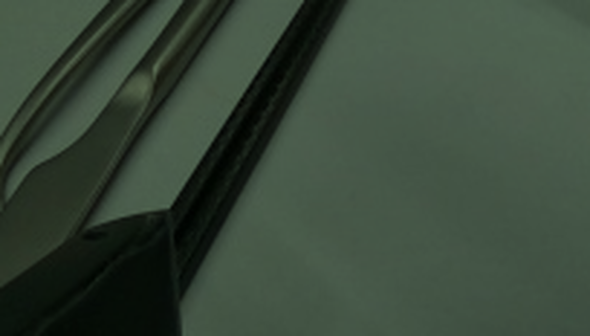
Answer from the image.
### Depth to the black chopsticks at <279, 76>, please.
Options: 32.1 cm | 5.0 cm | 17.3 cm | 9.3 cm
17.3 cm

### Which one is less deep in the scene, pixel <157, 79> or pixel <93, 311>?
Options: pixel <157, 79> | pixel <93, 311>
pixel <93, 311>

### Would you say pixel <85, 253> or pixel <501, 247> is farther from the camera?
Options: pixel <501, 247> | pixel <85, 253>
pixel <501, 247>

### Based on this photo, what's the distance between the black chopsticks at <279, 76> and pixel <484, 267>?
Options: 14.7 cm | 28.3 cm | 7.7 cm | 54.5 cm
7.7 cm

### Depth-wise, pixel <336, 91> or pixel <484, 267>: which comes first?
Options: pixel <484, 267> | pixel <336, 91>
pixel <484, 267>

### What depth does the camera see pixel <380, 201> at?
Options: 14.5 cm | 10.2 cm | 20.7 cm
14.5 cm

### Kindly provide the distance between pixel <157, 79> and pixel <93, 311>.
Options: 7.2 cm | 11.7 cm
11.7 cm

